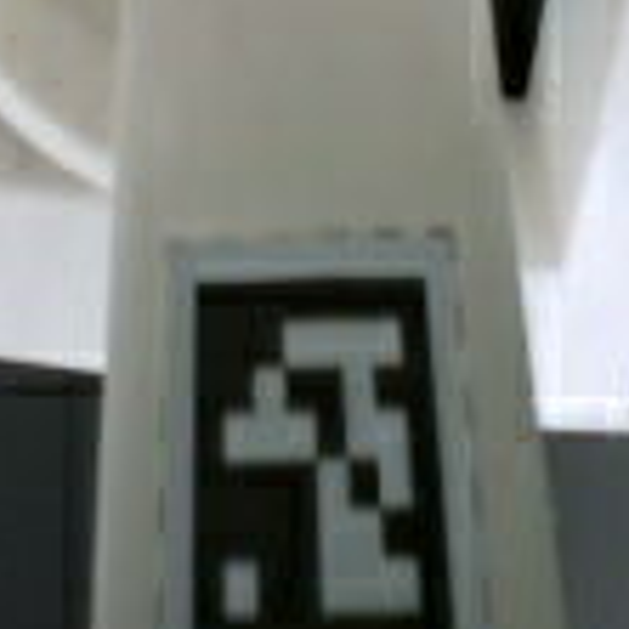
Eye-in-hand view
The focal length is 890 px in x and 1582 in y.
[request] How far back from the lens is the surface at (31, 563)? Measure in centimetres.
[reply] 21.2 centimetres
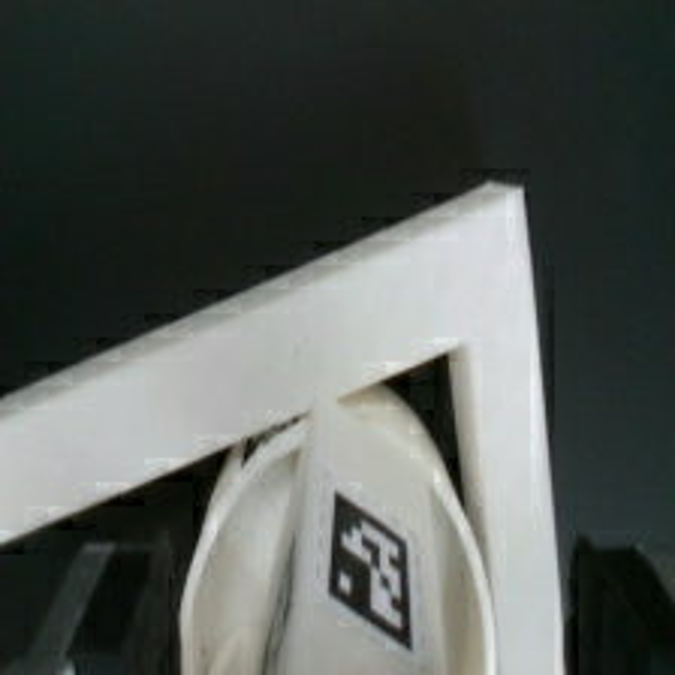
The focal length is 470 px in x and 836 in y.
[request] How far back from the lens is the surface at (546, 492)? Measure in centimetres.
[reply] 14.5 centimetres
